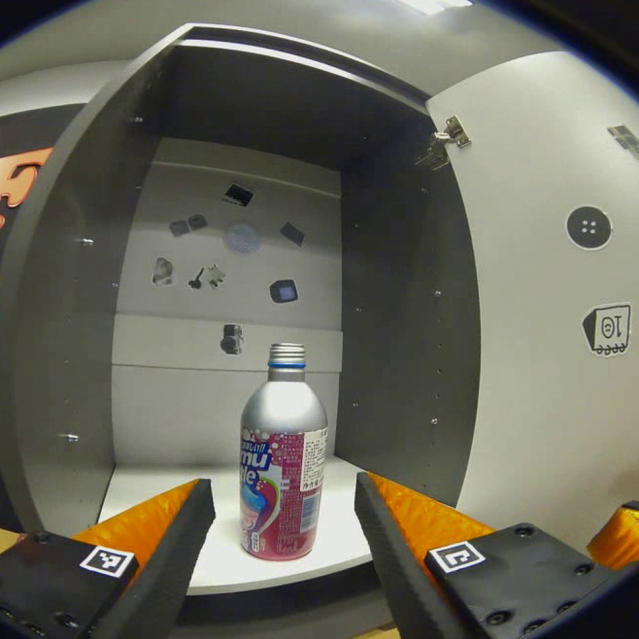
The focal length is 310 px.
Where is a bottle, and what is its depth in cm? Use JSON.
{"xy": [283, 453], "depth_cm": 18.3}
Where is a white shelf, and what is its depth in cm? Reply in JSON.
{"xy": [330, 559], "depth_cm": 18.7}
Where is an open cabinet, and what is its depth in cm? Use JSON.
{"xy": [68, 307], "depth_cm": 17.9}
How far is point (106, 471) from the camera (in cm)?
29.3
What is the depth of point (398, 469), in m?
0.338
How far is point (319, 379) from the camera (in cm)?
47.1
